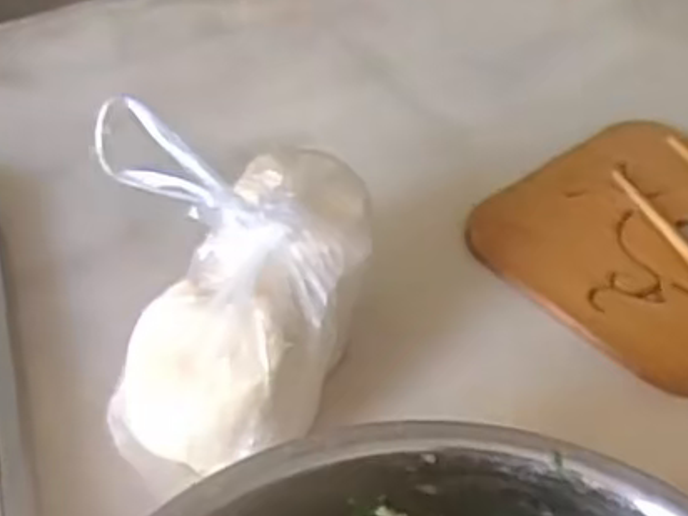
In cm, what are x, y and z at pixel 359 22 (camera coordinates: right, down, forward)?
(0.9, -15.6, 69.5)

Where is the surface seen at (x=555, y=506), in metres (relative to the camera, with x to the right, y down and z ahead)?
(0.067, 0.079, 0.319)

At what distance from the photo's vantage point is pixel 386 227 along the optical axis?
1.748 feet

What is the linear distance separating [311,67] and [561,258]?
0.704 feet

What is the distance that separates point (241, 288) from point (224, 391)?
40 millimetres

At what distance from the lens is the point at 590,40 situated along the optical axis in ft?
2.254

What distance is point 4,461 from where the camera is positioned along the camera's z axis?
1.327 feet

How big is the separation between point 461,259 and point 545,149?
0.114 metres

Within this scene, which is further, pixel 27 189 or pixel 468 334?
pixel 27 189

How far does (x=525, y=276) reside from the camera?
517mm

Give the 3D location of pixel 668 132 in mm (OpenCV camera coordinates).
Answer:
(181, -69, 593)

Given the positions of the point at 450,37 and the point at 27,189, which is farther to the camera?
the point at 450,37

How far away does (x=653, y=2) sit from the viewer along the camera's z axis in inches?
28.83

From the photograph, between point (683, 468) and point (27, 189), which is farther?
point (27, 189)

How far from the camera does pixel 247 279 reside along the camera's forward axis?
1.240 ft

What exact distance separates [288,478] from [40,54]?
0.433 meters

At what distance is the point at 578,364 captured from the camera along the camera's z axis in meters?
0.477

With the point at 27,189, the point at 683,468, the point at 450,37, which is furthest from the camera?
the point at 450,37

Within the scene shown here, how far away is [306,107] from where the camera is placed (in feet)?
2.002

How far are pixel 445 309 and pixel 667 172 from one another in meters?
0.165

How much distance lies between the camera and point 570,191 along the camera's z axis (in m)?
0.562

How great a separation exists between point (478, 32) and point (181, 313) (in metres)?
0.387

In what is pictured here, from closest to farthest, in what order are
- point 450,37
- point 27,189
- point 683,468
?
1. point 683,468
2. point 27,189
3. point 450,37
